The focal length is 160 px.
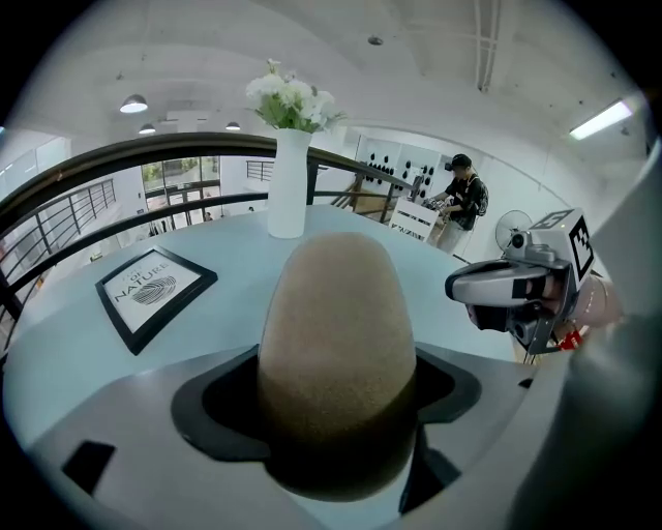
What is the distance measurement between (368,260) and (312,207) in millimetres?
642

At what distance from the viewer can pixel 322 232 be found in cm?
43.8

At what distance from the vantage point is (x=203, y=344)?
13.1cm

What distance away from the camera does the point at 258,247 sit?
0.31 m

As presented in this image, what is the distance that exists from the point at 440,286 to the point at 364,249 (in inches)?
13.43

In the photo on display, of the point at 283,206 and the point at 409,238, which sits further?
the point at 409,238

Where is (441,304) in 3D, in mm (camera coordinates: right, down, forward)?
(218, 78, 265)

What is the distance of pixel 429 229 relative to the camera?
3.844ft

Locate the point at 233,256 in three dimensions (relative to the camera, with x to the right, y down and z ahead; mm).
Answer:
(-185, -18, 269)

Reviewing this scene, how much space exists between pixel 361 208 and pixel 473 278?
12.780 ft

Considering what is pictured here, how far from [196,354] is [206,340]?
0.02m

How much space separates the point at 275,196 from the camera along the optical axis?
317 mm

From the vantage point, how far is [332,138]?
3.59 metres

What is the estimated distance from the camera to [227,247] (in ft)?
0.94

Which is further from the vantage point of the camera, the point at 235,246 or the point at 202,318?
the point at 235,246

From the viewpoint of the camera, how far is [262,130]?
12.715ft

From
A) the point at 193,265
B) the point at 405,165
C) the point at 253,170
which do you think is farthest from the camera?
the point at 253,170
